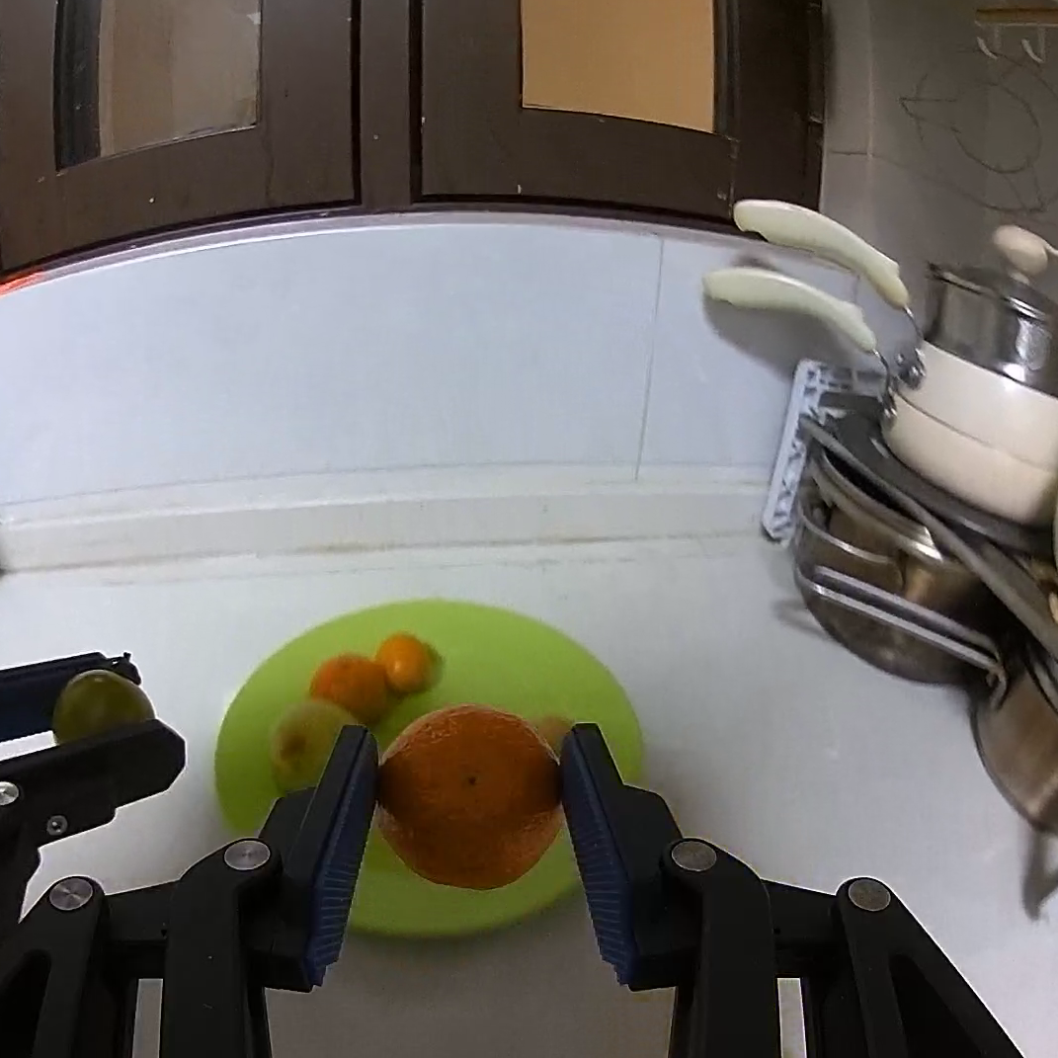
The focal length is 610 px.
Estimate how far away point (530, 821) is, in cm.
11.2
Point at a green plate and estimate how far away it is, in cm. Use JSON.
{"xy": [506, 661], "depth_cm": 36.1}
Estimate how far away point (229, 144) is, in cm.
35.7
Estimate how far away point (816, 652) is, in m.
0.377
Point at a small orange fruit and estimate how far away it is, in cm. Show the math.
Pixel: (352, 683)
Endpoints: (320, 666), (390, 703)
Size in pixels = sqrt((390 - 320)**2 + (703 - 666)**2) = 79 px
Actual size ~ 4.2 cm
Distance from the camera = focal length * actual size / size in pixels = 610 * 4.2 / 79 = 32.4 cm
